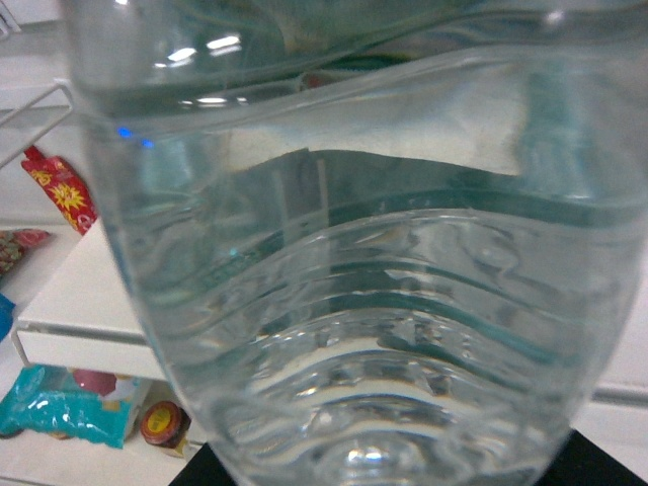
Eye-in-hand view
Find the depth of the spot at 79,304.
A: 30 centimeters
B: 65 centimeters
A
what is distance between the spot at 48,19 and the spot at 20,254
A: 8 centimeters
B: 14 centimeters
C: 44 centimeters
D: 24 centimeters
C
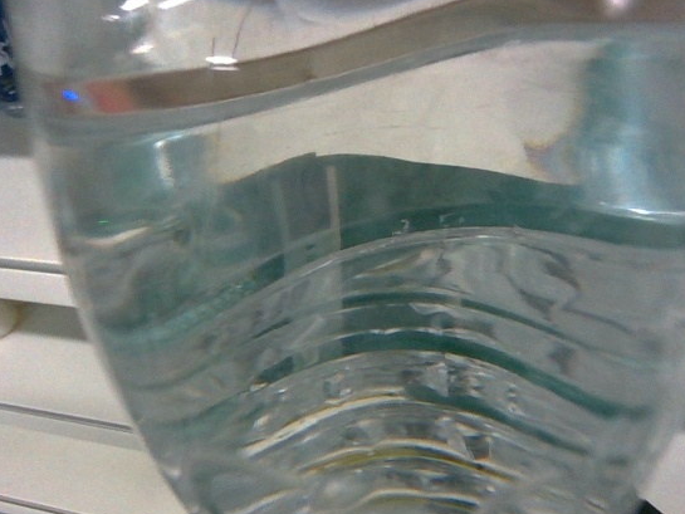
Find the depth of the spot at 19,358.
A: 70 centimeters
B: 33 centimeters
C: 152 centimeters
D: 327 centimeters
A
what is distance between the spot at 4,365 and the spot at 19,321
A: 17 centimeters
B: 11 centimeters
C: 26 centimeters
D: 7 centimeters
D
